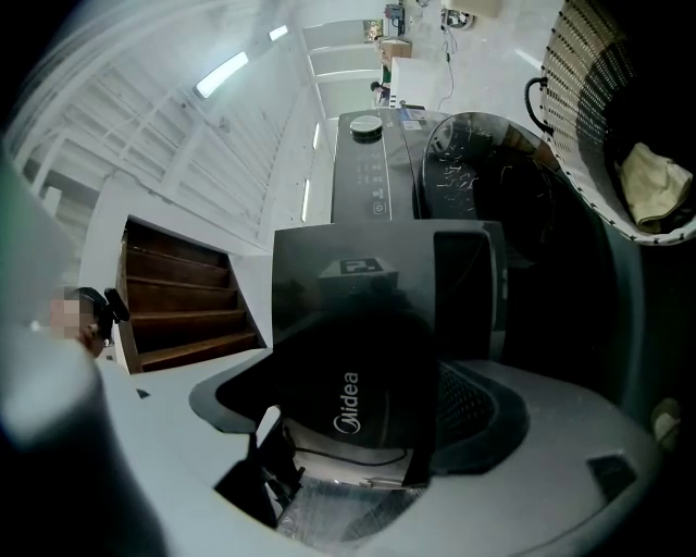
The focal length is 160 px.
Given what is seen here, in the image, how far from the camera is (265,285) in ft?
5.634

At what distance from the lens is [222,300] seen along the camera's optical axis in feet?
4.714

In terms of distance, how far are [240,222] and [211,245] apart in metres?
0.868

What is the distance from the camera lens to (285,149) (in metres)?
2.970

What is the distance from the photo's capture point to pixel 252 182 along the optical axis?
89.46 inches

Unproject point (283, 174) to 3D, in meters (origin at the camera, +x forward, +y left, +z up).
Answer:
(3.014, 1.386, 2.126)

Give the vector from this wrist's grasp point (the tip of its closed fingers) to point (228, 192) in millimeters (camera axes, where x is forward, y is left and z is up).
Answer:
(1692, 1622, 1186)

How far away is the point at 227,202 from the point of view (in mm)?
1807

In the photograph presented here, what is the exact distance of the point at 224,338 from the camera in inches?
47.67

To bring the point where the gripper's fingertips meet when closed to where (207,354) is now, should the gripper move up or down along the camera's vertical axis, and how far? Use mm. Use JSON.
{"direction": "down", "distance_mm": 535}

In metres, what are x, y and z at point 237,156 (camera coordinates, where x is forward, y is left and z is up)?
(1.810, 1.624, 1.741)

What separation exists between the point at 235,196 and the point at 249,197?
0.342m

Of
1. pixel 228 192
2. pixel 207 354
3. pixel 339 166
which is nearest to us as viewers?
pixel 339 166

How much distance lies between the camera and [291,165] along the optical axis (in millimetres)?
3439

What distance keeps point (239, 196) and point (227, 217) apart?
41.9 centimetres

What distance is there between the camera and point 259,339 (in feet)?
5.122

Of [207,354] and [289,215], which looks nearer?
[207,354]

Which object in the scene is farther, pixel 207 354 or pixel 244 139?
pixel 244 139

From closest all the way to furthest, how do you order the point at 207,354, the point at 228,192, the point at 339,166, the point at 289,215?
the point at 339,166 < the point at 207,354 < the point at 228,192 < the point at 289,215

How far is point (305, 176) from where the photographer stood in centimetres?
415.6

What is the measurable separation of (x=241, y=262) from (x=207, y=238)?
0.531m

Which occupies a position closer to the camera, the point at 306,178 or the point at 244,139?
the point at 244,139

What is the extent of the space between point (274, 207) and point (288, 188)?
1097 mm

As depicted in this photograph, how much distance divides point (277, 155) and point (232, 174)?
1534 millimetres

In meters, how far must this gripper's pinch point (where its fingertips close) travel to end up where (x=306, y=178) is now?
4.993

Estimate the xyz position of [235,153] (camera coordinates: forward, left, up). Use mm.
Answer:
(1757, 1628, 1743)
